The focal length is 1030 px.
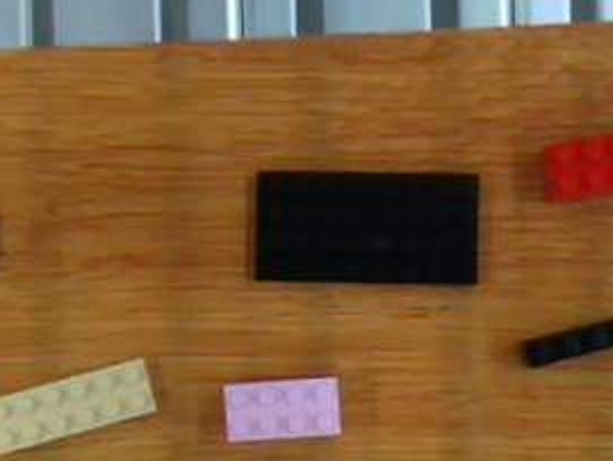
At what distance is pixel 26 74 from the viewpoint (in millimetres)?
304

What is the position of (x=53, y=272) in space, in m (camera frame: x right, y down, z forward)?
(-0.073, 0.012, 0.298)

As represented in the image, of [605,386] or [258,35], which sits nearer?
[605,386]

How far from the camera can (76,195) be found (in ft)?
0.983

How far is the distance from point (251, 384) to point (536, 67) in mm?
120

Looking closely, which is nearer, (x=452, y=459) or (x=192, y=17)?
(x=452, y=459)

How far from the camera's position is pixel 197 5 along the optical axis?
0.305 metres

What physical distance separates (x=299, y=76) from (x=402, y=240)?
0.056 metres

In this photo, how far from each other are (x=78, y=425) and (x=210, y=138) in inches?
3.52

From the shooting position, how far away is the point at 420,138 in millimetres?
293

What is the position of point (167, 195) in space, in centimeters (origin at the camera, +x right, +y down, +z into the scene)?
(-4.0, -1.0, 29.8)

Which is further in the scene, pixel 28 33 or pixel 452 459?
pixel 28 33

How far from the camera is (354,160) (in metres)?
0.294

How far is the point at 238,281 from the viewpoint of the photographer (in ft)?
0.962

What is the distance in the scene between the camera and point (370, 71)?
297 millimetres

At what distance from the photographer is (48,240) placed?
0.299 metres

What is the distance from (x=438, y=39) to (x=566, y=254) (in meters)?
0.071

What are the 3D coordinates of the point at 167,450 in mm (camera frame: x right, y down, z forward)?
(-40, 62, 290)

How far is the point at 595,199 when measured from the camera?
288 mm

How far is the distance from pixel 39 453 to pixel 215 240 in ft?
0.257

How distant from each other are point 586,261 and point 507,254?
0.073ft
